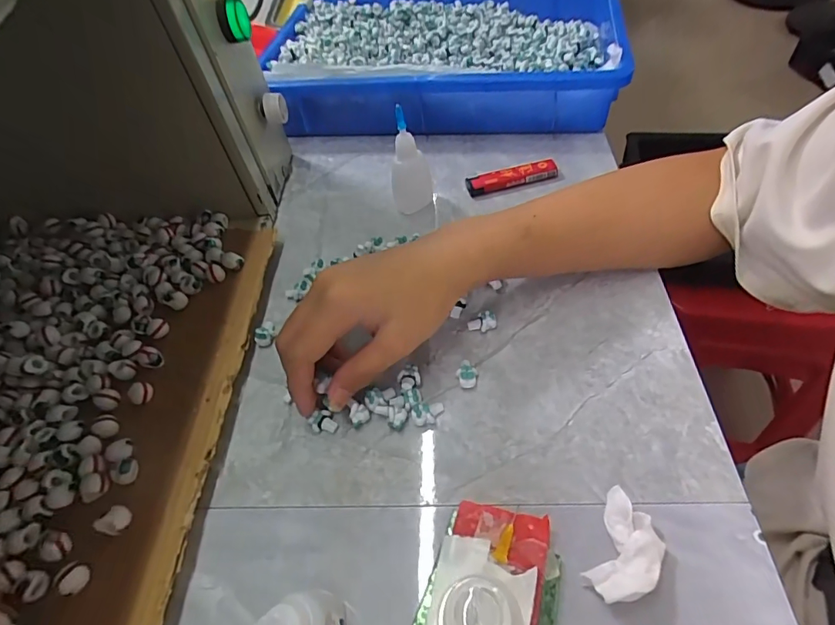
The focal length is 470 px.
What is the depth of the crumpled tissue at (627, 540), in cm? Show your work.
Edges: (618, 485), (607, 603)
Real span ≈ 5.7 cm
Span in pixels = √((618 - 607)² + (603 - 485)²) = 119 px
Distance = focal length × real span / span in pixels = 470 × 5.7 / 119 = 22.5 cm
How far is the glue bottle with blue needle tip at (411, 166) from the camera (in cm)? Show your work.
Edges: (396, 103), (413, 213)
Real span ≈ 9.0 cm
Span in pixels = √((413 - 396)² + (213 - 103)²) = 111 px
Distance = focal length × real span / span in pixels = 470 × 9.0 / 111 = 38.1 cm
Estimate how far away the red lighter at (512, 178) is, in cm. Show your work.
Edges: (466, 188), (557, 166)
Real span ≈ 8.2 cm
Span in pixels = √((557 - 466)² + (188 - 166)²) = 94 px
Distance = focal length × real span / span in pixels = 470 × 8.2 / 94 = 41.0 cm
